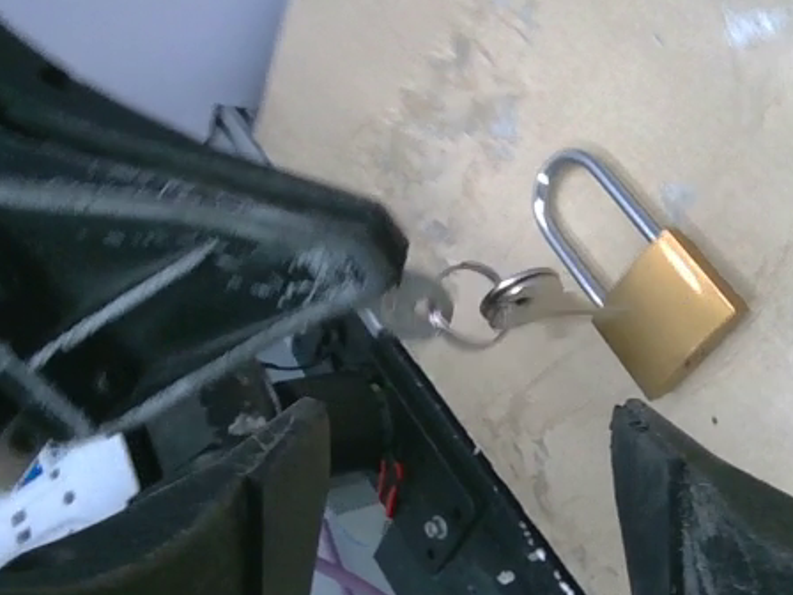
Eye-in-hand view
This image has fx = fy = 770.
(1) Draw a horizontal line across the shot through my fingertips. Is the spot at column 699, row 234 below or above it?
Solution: above
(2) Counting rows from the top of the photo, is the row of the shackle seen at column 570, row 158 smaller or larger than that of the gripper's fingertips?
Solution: smaller
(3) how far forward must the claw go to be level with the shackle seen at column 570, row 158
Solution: about 19.8 cm
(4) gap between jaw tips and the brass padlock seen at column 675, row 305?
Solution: about 17.3 cm
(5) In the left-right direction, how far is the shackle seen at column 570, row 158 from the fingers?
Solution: right: 4.4 cm
